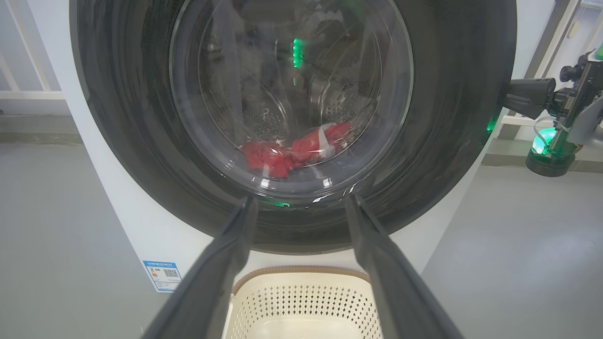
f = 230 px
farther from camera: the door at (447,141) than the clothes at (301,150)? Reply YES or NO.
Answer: NO
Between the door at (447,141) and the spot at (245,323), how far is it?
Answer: ~484 mm
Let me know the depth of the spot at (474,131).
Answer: ~271 mm
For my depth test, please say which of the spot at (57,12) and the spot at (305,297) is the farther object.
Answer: the spot at (305,297)
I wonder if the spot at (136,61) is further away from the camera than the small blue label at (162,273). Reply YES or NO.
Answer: NO
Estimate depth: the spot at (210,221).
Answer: ~353 mm
